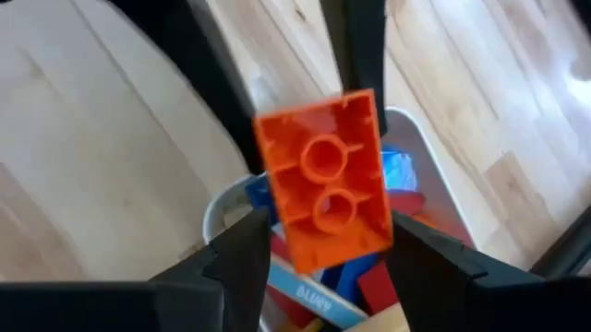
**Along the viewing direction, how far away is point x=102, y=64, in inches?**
8.4 inches

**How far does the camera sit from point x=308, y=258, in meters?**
0.088 meters

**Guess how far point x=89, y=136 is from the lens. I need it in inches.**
8.2 inches

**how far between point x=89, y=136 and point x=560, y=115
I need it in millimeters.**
448 millimeters

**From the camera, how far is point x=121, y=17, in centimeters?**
21.9 centimeters

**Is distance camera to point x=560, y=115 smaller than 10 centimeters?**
no

